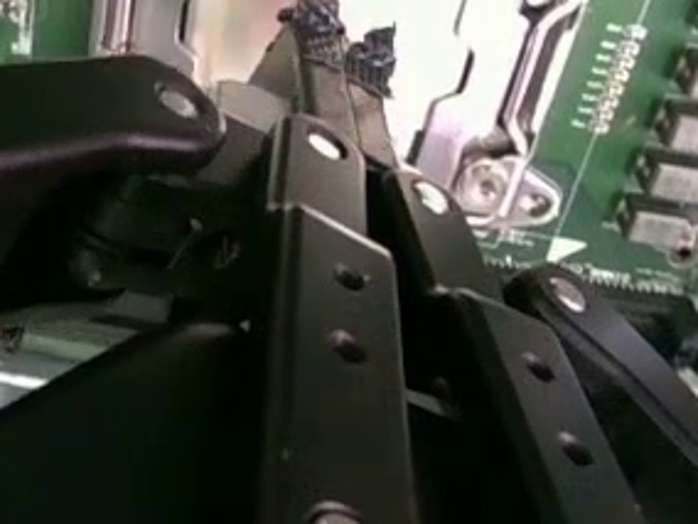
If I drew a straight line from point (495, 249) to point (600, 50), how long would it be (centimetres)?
They're about 4.6 centimetres apart.

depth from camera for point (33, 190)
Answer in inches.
Around 3.6 inches.

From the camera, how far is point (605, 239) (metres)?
That's 0.201 metres.

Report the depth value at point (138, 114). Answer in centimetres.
I'd estimate 10.3 centimetres.

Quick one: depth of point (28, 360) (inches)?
About 8.2 inches.

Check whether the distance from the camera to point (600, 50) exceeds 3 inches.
yep

